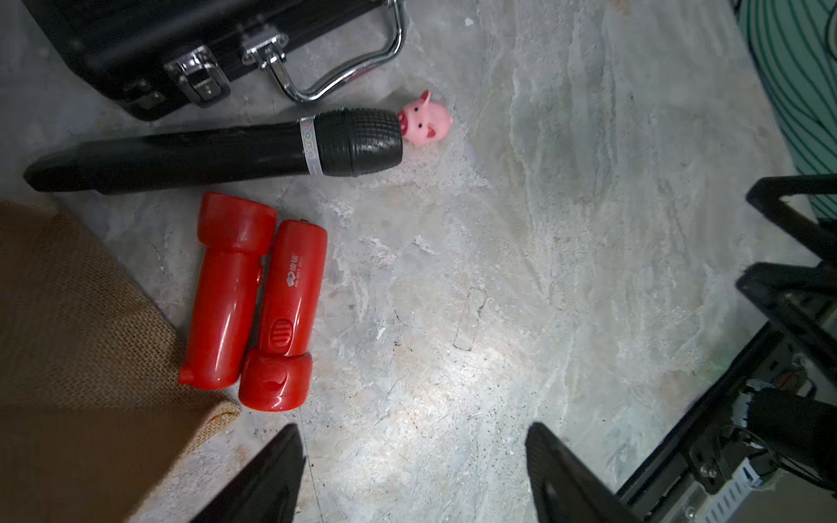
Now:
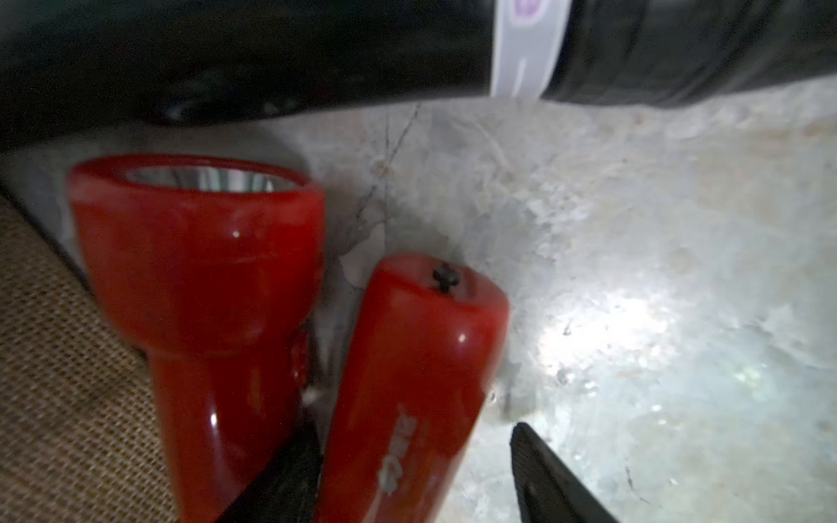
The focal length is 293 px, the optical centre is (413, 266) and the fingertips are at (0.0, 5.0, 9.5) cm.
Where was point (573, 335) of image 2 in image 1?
[359, 254]
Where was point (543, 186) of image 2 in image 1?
[338, 203]
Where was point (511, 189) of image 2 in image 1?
[327, 204]
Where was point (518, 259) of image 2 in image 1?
[335, 228]
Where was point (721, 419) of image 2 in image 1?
[417, 280]
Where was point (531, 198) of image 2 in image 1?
[334, 207]
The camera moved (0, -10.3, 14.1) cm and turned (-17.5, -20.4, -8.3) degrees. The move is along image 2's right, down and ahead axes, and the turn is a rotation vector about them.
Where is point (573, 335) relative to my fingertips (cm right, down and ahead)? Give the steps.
Same point in image 1: (359, 254)
Lens distortion: small
Corrected for the turn = (359, 254) rotated by (17.5, 20.4, 8.3) degrees = (474, 159)
Shift in y = 159 - 335 = -176 px
Pixels from centre = 159 - 266 = -107 px
Depth = (focal length * move down - pixels from centre * move ahead) / shift = (293 * (-10.3) - (-107) * 14.1) / (-176) = (-3017.9 - (-1508.7)) / (-176) = -1509.2 / (-176) = 8.6 cm
Right of the camera = (x - centre x) * depth / focal length = (573 - 413) * 8.6 / 293 = 4.7 cm
Down from the camera = (y - centre y) * depth / focal length = (335 - 266) * 8.6 / 293 = 2.0 cm
Offset = (right, down, depth) - fingertips = (4.7, 2.0, 8.6) - (0.0, 5.0, 9.5) = (4.7, -3.0, -0.9) cm
Would closing now pinch that exact spot? no
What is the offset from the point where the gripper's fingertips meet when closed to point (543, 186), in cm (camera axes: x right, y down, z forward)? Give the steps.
Same point in image 1: (338, 203)
Lens distortion: small
Corrected for the turn = (338, 203) rotated by (17.5, 20.4, 8.3) degrees = (460, 98)
Shift in y = 98 - 186 = -88 px
Pixels from centre = 98 - 266 = -168 px
Depth = (focal length * move down - pixels from centre * move ahead) / shift = (293 * (-10.3) - (-168) * 14.1) / (-88) = (-3017.9 - (-2368.8)) / (-88) = -649.1 / (-88) = 7.4 cm
Right of the camera = (x - centre x) * depth / focal length = (543 - 413) * 7.4 / 293 = 3.3 cm
Down from the camera = (y - centre y) * depth / focal length = (186 - 266) * 7.4 / 293 = -2.0 cm
Offset = (right, down, depth) - fingertips = (3.3, -2.0, 7.4) - (0.0, 5.0, 9.5) = (3.3, -7.0, -2.1) cm
Would closing now pinch that exact spot? no
